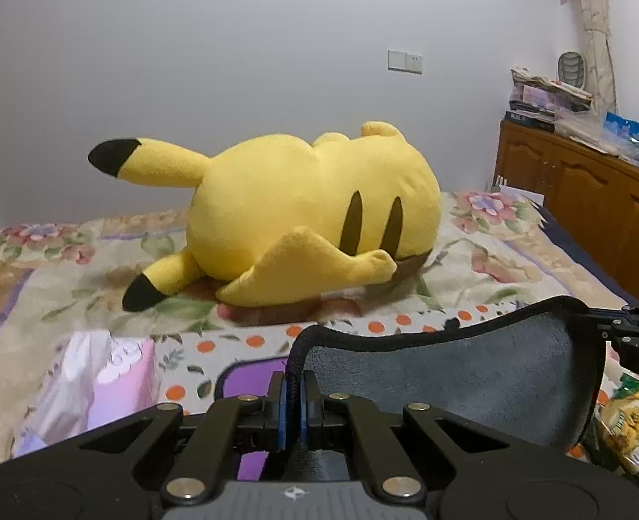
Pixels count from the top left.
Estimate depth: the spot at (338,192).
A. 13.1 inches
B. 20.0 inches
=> B
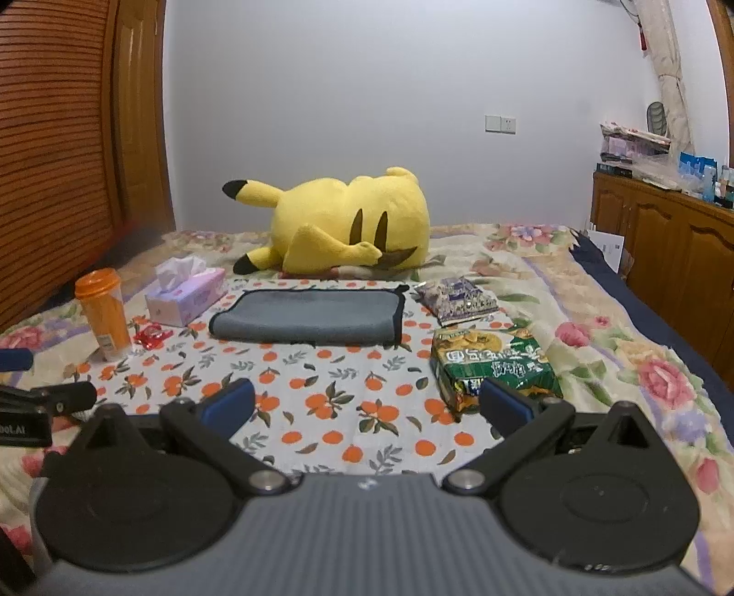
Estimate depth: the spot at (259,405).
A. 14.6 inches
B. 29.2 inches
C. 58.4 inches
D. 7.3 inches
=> A
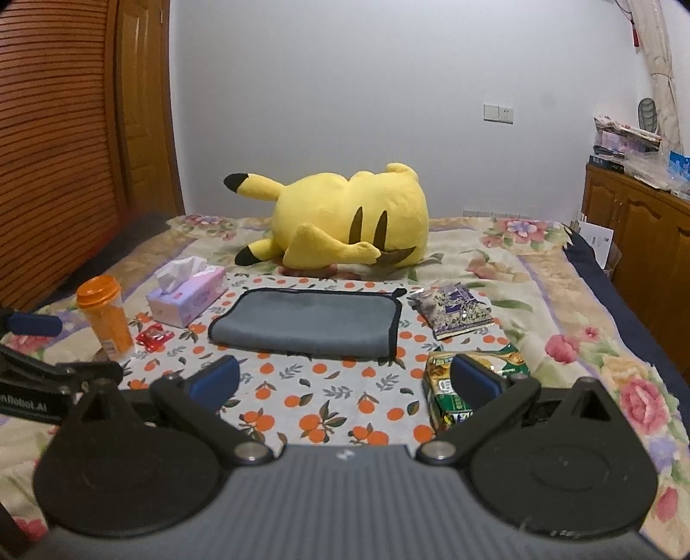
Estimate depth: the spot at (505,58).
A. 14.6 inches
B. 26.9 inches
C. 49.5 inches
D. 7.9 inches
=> C
